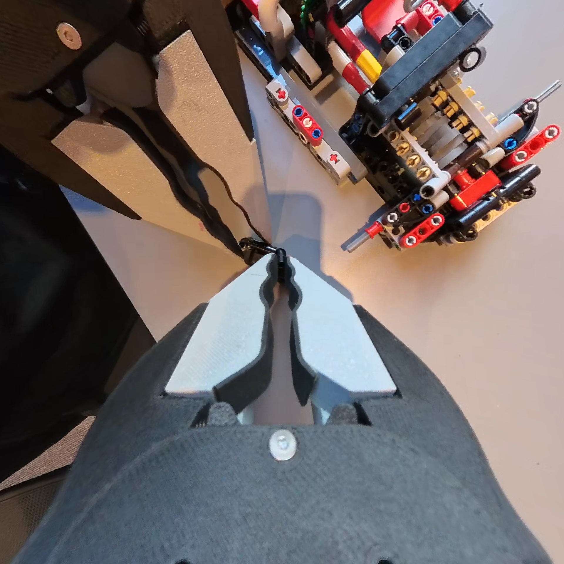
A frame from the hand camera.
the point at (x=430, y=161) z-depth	11.5 cm.
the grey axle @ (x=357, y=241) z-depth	14.1 cm.
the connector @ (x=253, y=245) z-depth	15.7 cm.
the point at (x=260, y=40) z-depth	14.2 cm.
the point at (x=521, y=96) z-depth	14.0 cm.
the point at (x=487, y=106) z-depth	14.2 cm.
